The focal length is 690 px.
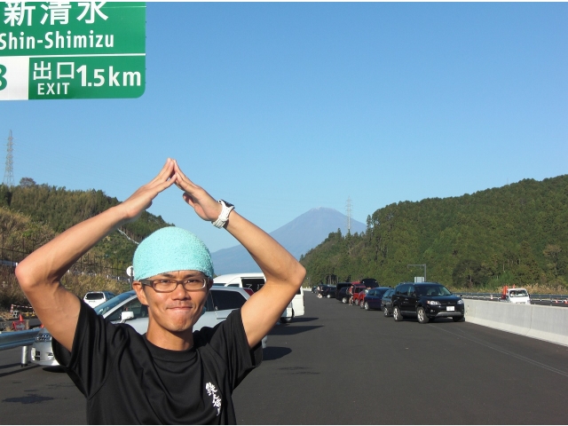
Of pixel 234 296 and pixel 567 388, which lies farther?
pixel 234 296

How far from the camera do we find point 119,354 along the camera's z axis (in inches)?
106

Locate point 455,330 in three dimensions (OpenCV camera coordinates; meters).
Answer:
(6.04, 4.13, 24.11)

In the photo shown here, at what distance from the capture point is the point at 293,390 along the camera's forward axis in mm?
10844

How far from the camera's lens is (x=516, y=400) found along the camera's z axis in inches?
382

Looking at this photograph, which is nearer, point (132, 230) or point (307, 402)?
point (307, 402)

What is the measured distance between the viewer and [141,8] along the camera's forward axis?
8.83m

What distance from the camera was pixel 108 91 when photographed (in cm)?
906

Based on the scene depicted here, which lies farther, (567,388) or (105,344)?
(567,388)

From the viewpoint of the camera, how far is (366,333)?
76.3 feet

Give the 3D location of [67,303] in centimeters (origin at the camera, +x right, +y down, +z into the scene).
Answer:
(-85, 36, 269)

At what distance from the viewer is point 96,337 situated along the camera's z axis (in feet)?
8.91

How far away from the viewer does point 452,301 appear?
28078mm

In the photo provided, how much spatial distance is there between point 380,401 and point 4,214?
45.7 metres

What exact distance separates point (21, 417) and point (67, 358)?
703cm

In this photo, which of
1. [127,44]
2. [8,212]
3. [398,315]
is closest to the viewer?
[127,44]

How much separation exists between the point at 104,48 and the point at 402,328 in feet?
61.8

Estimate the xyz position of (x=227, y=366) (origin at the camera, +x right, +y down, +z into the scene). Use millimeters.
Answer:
(-238, 652, 2902)

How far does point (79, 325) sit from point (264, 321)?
0.82m

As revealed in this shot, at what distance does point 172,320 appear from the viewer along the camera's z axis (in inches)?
109

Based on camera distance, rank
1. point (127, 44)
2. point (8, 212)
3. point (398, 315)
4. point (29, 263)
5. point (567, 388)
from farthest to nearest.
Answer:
point (8, 212)
point (398, 315)
point (567, 388)
point (127, 44)
point (29, 263)

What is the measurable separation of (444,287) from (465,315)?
6.52 feet

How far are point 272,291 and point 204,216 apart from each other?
474 mm
